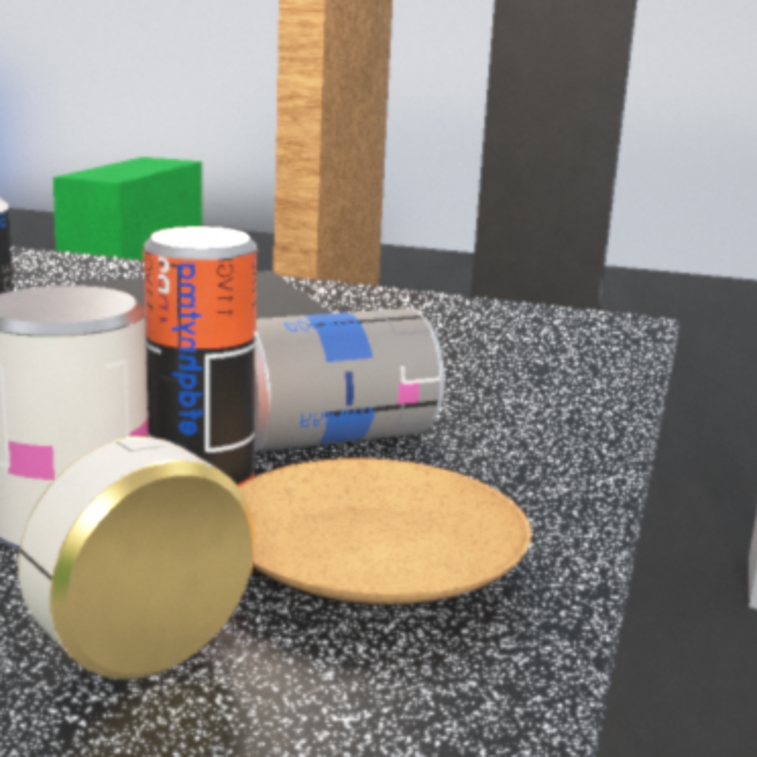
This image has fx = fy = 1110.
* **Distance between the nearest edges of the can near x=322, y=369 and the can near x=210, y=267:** 20 mm
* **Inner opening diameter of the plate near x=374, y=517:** 137 mm
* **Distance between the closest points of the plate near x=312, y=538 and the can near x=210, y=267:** 6 mm
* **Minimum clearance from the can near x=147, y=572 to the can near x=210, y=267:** 84 mm
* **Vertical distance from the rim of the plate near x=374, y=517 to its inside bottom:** 16 mm
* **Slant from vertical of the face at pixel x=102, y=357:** 0°
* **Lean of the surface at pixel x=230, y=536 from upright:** 0°
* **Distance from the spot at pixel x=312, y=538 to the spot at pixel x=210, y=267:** 134 mm
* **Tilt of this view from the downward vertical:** 72°
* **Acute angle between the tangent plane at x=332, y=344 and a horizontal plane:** 40°
